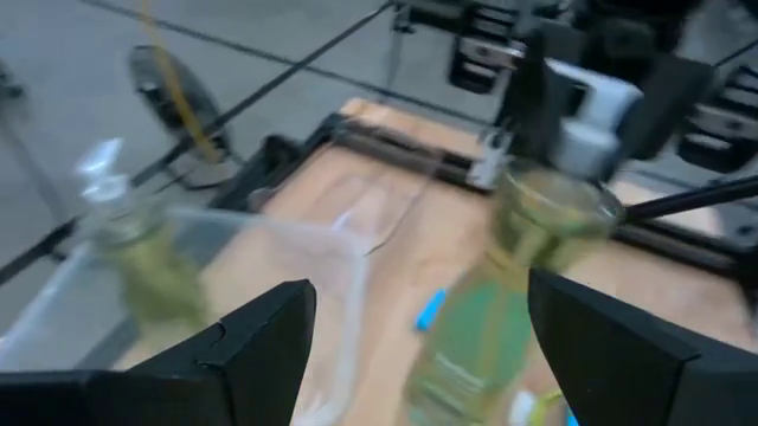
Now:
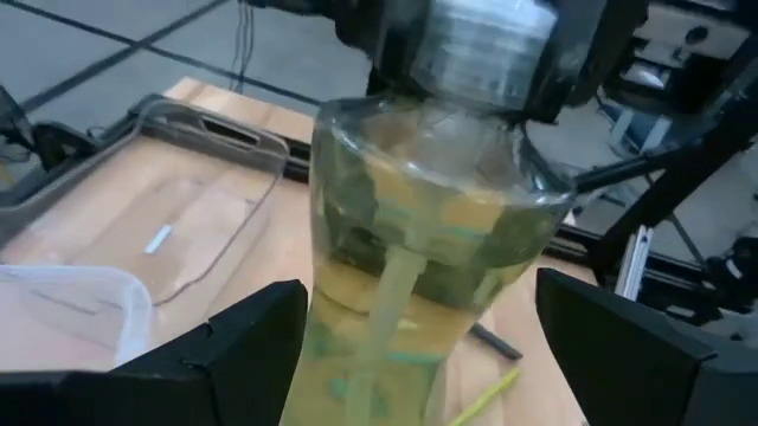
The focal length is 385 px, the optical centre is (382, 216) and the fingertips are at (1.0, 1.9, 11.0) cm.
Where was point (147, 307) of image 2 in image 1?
[360, 256]
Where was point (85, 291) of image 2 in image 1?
[320, 242]
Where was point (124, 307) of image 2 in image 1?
[348, 254]
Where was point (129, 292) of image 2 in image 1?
[349, 245]
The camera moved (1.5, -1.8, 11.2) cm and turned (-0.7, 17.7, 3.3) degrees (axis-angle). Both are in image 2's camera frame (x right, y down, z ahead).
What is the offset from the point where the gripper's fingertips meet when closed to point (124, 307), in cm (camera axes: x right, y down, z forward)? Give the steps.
In image 1: (348, 254)
Lens distortion: small
Corrected for the turn = (348, 254) rotated by (0.7, -17.7, -3.3) degrees = (223, 258)
Disparity in x = 223 − 124 = 99 px
Pixels from centre = 223 − 382 = -159 px
Depth = (focal length × move right − pixels from centre × move ahead) ÷ disparity = (385 × 1.5 − (-159) × 11.2) ÷ 99 = (577.5 − (-1780.8)) ÷ 99 = 2358.3 ÷ 99 = 23.8 cm
Right of the camera ≈ -16.1 cm
Down from the camera ≈ 5.7 cm
From the fingertips = (right, down, depth) − fingertips = (-16.1, 5.7, 23.8) − (1.0, 1.9, 11.0) = (-17.1, 3.8, 12.8) cm
If I closed now, would that point be between the fingertips? no
